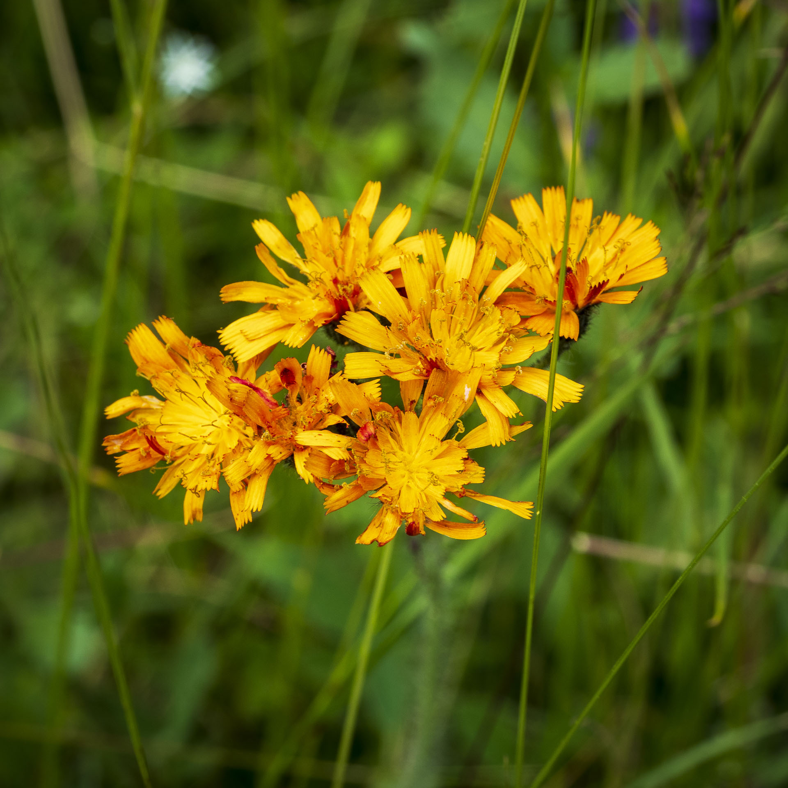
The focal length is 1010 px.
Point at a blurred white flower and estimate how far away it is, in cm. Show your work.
Position in the image: (187, 65)
Edge pixels: (182, 97), (191, 33)
Span in the image = √((191 - 182)² + (97 - 33)²) = 65 px
Real span ≈ 1.2 cm
Depth = focal length × real span / span in the image = 1010 × 1.2 / 65 = 18.6 cm
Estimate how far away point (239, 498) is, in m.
0.08
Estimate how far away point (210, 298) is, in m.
0.18
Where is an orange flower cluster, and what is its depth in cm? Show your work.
Position in the image: (407, 344)
Edge pixels: (120, 462), (656, 249)
Span in the image = √((656 - 120)² + (462 - 249)²) = 577 px
Real span ≈ 4.9 cm
Depth = focal length × real span / span in the image = 1010 × 4.9 / 577 = 8.6 cm
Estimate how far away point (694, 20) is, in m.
0.17
